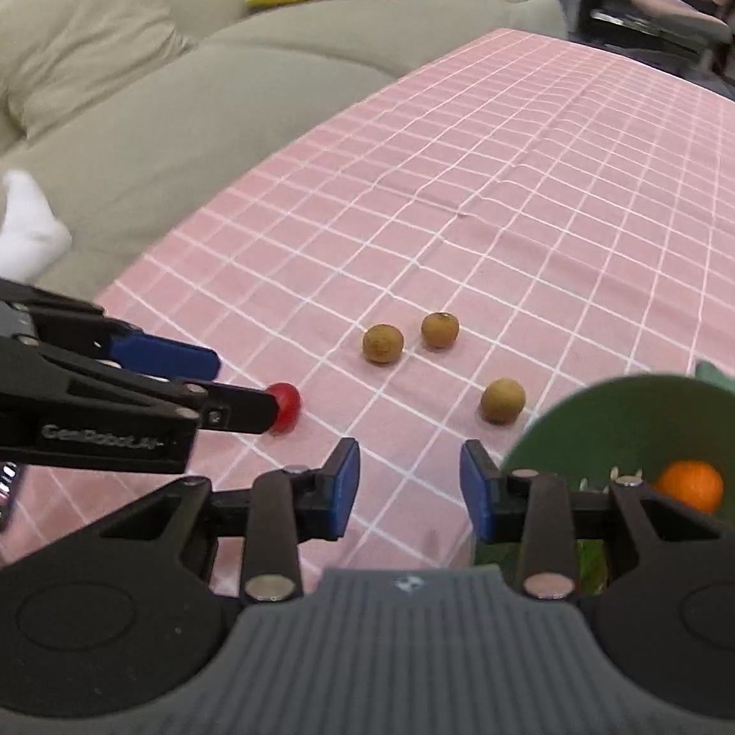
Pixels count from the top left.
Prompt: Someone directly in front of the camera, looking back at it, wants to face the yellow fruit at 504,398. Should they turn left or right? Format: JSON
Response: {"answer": "left"}

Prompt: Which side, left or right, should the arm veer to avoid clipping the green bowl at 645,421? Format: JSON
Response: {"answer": "left"}

